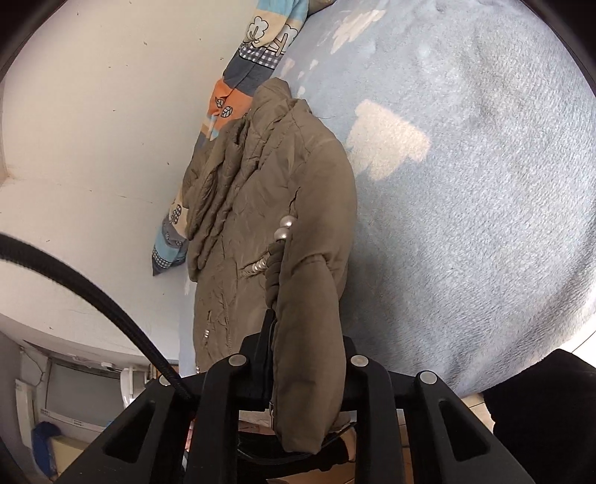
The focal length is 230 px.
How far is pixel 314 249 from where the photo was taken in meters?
0.102

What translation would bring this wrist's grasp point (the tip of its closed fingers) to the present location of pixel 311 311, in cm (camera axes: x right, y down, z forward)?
(0.6, -1.6, -4.6)

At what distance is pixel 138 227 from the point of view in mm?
1218

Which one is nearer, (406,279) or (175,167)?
(406,279)

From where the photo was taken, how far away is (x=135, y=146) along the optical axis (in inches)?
40.53

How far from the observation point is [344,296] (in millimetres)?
172

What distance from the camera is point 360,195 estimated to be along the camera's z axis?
0.174 m

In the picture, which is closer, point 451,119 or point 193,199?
point 451,119

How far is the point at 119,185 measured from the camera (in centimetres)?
118.0

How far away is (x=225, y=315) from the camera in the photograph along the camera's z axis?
0.321m

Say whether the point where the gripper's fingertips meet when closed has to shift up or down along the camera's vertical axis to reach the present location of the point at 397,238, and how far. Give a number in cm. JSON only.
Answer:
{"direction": "up", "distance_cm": 4.7}

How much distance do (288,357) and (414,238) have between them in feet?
0.344

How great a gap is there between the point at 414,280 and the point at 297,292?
8.0 centimetres

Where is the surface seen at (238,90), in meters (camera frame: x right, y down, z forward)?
(-0.178, -0.540, 0.598)

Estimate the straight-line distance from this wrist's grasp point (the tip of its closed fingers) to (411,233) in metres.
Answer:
0.089

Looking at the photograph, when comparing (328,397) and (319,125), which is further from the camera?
(319,125)

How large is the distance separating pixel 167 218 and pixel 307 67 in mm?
975

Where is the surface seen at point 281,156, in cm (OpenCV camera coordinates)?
(-1.1, -9.4, 20.7)

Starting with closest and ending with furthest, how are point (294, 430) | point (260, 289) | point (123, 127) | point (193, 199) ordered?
point (294, 430), point (260, 289), point (193, 199), point (123, 127)

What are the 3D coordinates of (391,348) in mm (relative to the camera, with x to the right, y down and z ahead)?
(63, 60, 130)

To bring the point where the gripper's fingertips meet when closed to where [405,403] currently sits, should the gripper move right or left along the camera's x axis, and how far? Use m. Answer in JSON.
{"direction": "right", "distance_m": 0.039}

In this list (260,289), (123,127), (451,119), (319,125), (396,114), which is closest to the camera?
(451,119)

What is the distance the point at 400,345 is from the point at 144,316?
125.1 cm

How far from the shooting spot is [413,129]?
0.133 meters

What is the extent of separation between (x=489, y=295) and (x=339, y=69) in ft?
1.033

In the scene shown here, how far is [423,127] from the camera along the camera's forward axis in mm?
126

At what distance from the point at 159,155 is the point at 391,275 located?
1.450 meters
